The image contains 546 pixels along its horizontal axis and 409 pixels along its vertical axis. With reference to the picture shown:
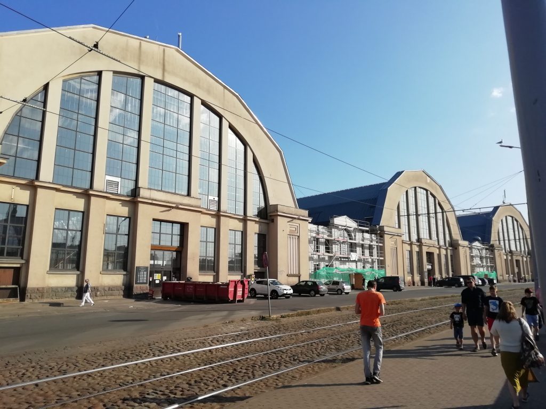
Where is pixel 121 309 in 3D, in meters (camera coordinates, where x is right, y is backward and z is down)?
(-8.17, -20.97, 5.64)

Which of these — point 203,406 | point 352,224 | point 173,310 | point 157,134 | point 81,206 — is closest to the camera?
point 203,406

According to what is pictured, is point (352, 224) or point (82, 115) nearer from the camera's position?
point (82, 115)

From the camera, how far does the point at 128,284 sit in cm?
2719

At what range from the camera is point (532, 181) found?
2.97 m

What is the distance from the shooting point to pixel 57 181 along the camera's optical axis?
24703mm

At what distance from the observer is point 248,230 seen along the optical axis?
119 ft

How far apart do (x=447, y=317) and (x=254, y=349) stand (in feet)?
35.8

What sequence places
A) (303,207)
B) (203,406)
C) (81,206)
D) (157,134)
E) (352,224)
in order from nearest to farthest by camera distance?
(203,406) < (81,206) < (157,134) < (352,224) < (303,207)

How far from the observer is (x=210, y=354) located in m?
9.16

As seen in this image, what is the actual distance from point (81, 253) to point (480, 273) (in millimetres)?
75075

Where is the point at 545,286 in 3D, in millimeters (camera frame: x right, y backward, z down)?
(1980, -2834, 599)

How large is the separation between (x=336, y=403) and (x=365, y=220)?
55249mm

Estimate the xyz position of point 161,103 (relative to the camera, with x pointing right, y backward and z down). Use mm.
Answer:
(-9038, -31516, -8175)

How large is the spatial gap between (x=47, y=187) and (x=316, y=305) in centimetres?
1761

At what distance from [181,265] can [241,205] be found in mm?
8489

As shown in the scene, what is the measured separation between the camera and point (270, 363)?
8.28m

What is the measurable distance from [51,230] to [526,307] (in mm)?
24288

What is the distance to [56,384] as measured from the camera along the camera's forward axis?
6.61 meters

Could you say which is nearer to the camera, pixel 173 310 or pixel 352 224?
pixel 173 310

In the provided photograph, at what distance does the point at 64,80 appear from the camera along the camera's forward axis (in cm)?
2584

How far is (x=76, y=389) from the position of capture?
20.8 ft

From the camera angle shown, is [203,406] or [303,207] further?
[303,207]
